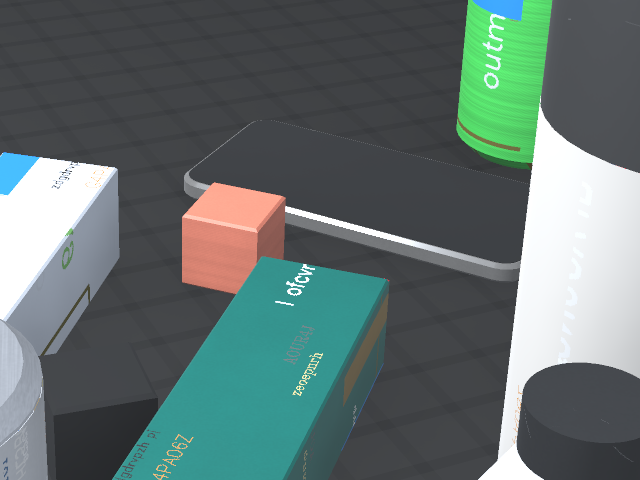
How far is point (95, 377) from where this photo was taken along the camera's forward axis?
498mm

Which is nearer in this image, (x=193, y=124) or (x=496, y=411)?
(x=496, y=411)

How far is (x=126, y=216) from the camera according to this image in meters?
0.65

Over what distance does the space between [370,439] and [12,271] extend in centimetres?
12.8

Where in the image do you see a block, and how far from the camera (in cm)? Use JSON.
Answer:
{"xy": [94, 410], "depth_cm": 48.6}

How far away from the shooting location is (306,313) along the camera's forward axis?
52.9 cm

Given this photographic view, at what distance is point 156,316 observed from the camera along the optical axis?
58.9cm

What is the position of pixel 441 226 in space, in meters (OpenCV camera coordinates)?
(0.047, -0.005, 0.640)

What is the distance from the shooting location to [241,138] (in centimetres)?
70.1

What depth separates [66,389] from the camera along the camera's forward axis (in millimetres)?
492

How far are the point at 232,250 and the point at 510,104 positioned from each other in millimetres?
156

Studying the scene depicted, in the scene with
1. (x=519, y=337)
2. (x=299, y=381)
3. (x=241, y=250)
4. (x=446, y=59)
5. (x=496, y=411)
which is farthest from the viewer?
(x=446, y=59)

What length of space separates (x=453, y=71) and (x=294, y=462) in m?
0.37

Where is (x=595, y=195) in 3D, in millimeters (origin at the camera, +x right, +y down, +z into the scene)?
(63, -10, 378)

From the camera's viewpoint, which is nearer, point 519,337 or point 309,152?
point 519,337

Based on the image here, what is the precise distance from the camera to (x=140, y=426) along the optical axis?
49.5cm

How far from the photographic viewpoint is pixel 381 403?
0.55 metres

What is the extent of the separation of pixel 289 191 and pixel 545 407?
322mm

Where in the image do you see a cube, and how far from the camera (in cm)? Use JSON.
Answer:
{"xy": [230, 236], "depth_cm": 59.3}
